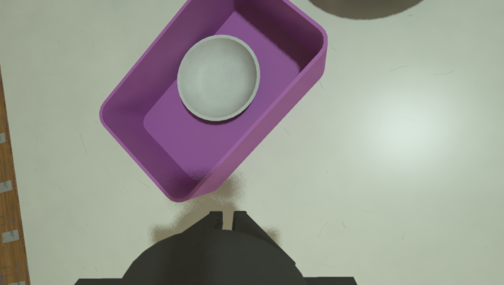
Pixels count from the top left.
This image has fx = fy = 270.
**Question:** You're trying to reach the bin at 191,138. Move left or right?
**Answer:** left

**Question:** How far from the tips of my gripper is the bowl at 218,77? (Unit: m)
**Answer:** 0.147 m

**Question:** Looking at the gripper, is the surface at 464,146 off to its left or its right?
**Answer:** right

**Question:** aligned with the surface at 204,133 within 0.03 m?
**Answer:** no

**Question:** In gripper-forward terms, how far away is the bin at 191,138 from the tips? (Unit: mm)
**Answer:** 111 mm

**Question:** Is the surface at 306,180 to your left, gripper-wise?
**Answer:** no

